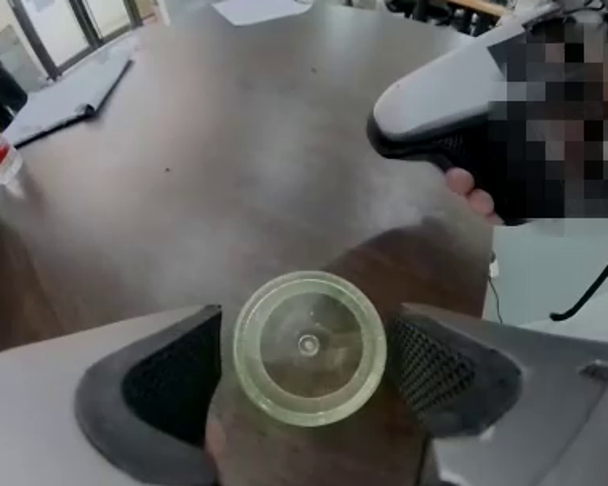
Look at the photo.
Quick one: the point at (403, 34) or the point at (133, 141), which is farther out from the camera?
=> The point at (403, 34)
The point at (299, 198) — depth in inches?
=> 8.5 inches
What's the depth of the point at (114, 77) in this frame in inches?
=> 12.3 inches
I'd like to know the distance between the point at (114, 77) and the point at (432, 79). In inches, please.
=> 20.8 inches
Give an estimate of the distance between the point at (133, 141) and the point at (185, 4). In inches, please.
=> 140.5 inches
Which sits further from the lens, the point at (193, 303) or the point at (432, 79)?
=> The point at (193, 303)
How far from the camera would you say the point at (185, 4) is in inches?
=> 77.1 inches
